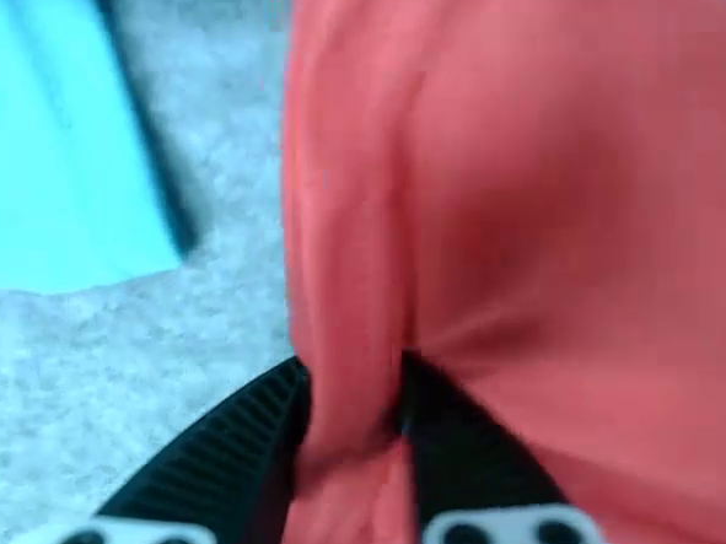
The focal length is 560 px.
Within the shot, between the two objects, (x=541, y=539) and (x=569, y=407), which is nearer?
(x=541, y=539)

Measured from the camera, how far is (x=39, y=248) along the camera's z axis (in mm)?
86

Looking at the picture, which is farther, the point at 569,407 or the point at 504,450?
the point at 569,407

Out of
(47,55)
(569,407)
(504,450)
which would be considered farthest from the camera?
(569,407)

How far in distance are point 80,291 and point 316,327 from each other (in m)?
0.042

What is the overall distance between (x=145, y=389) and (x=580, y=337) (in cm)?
8.5

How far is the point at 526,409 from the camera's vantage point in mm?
117

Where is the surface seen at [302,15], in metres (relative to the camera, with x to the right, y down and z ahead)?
(-0.008, -0.033, 0.072)

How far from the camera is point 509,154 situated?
87 millimetres

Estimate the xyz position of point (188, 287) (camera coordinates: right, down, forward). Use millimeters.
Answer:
(-30, 3, 97)

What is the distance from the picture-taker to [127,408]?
11.5 cm

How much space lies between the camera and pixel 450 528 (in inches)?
2.95

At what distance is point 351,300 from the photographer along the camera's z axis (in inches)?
3.90

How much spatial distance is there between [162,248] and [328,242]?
2.6 cm

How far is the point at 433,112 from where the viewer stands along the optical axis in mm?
83

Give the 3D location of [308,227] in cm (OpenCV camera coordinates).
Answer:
(-0.9, -0.7, 9.0)

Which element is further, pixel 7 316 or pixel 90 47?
pixel 7 316

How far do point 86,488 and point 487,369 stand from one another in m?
0.096

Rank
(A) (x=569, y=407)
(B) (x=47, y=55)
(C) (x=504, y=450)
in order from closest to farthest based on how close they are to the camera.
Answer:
(B) (x=47, y=55)
(C) (x=504, y=450)
(A) (x=569, y=407)

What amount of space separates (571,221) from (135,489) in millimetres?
80

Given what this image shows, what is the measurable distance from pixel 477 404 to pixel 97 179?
0.074m

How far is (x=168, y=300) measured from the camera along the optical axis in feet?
0.323

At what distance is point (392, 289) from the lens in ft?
0.328
